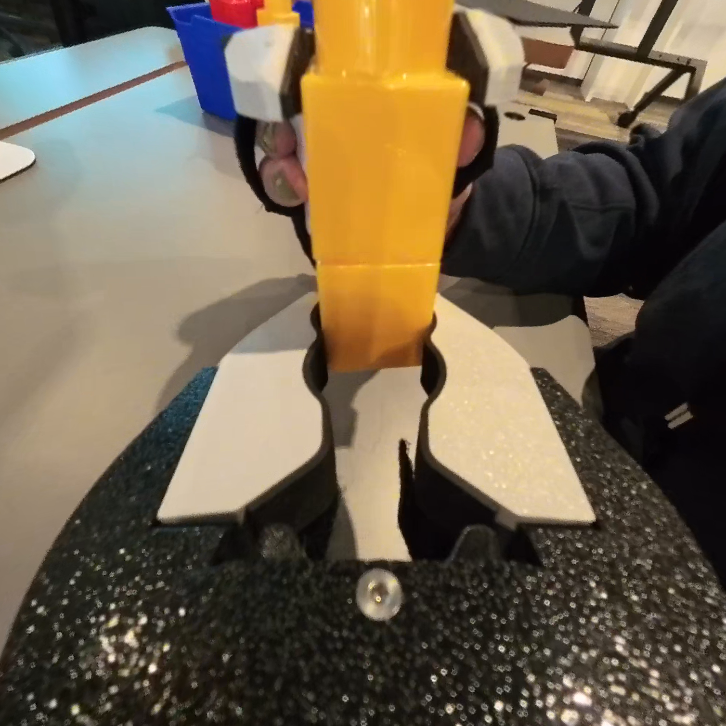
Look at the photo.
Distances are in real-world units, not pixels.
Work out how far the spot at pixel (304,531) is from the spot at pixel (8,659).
Close to 14.7 centimetres.
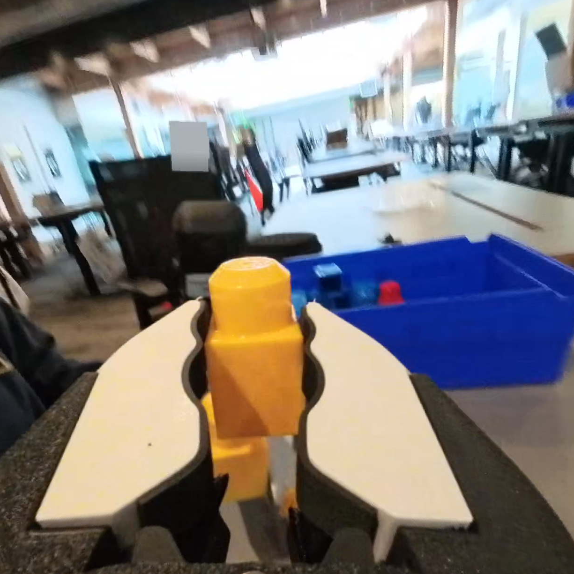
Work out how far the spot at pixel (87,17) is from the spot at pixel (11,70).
Close to 131.9 centimetres.
